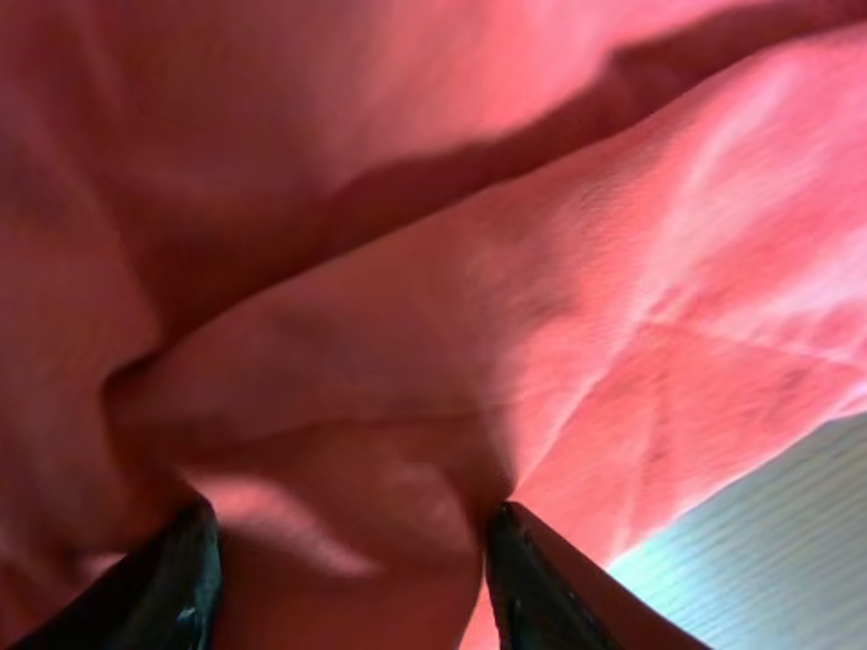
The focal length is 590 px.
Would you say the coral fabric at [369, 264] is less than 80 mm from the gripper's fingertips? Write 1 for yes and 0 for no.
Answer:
1
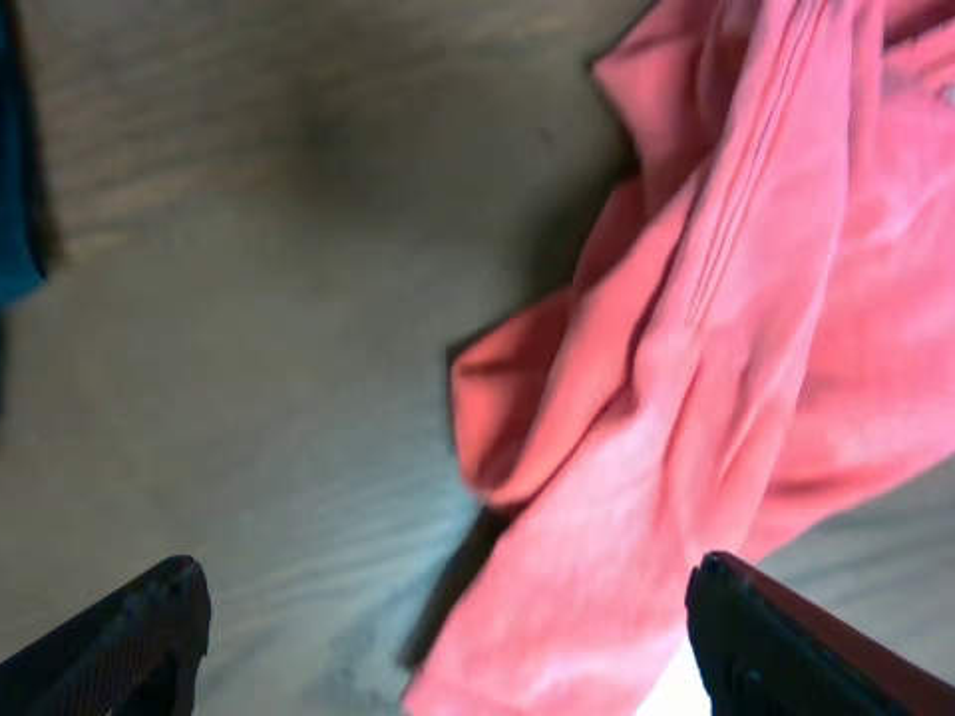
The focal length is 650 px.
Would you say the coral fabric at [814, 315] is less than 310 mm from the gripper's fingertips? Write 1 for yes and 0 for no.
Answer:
1
